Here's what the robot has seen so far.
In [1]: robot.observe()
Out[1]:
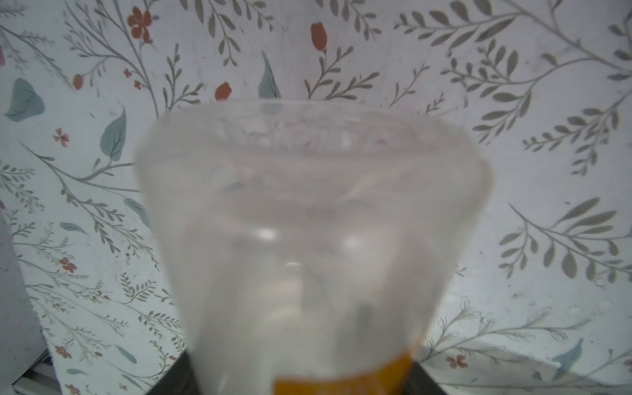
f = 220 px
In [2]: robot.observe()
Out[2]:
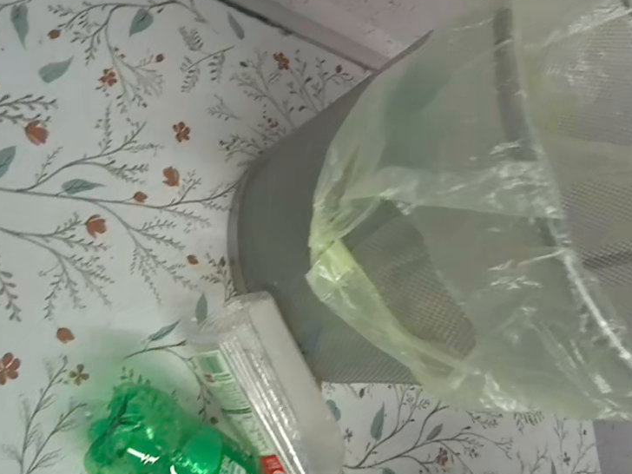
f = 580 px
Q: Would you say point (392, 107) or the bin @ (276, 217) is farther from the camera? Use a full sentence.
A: Measured from the camera, the farther of point (392, 107) and the bin @ (276, 217) is the bin @ (276, 217).
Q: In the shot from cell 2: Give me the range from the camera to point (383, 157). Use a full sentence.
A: The camera is separated from point (383, 157) by 280 millimeters.
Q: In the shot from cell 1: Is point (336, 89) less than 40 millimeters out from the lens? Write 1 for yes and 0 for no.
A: 0
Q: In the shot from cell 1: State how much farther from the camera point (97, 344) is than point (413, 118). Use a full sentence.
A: From the camera, point (97, 344) is more distant than point (413, 118) by 112 millimeters.
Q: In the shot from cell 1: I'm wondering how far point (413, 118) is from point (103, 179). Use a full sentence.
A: From point (103, 179) to point (413, 118) it is 181 millimeters.
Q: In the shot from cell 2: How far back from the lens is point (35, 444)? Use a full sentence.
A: The distance from the camera to point (35, 444) comes out to 366 millimeters.
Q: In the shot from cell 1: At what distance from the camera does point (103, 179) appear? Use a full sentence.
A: Point (103, 179) is at a depth of 140 millimeters.
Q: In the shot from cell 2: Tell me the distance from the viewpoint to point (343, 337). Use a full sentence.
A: The camera sees point (343, 337) at a depth of 416 millimeters.
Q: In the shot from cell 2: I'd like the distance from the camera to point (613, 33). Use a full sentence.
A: As far as I can tell, point (613, 33) is 414 millimeters from the camera.
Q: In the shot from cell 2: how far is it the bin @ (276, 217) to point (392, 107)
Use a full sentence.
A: The estimated distance from point (392, 107) to the bin @ (276, 217) is 166 millimeters.
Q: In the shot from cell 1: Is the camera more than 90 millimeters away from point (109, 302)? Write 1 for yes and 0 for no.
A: 1
